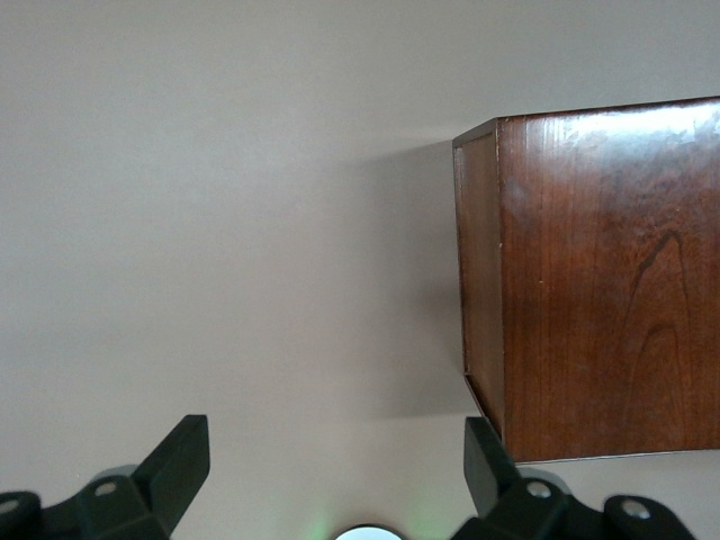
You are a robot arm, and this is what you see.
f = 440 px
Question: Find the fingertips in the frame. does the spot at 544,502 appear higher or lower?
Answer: In the frame, the spot at 544,502 appears lower than the fingertips.

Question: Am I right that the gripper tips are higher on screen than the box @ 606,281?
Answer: No.

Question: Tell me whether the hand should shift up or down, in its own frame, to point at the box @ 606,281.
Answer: Move the gripper up.

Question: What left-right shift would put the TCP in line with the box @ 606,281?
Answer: About 23.9 centimeters to the right, I think.

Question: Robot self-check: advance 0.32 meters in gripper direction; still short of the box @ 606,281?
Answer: No

